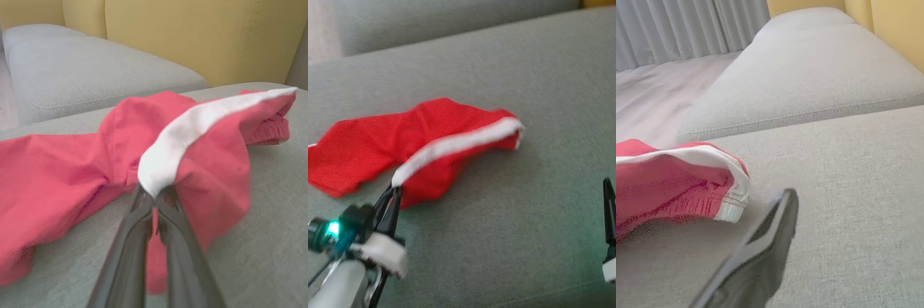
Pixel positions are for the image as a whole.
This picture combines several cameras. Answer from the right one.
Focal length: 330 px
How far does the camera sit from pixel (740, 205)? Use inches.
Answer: Roughly 10.3 inches.
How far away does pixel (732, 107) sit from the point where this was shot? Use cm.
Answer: Estimated at 70.6 centimetres.
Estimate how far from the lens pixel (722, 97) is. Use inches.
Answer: I'd say 30.2 inches.
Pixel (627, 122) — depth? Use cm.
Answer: It's roughly 216.3 centimetres from the lens.
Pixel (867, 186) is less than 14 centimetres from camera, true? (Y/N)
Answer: N
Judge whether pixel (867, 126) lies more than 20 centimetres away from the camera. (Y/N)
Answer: Y
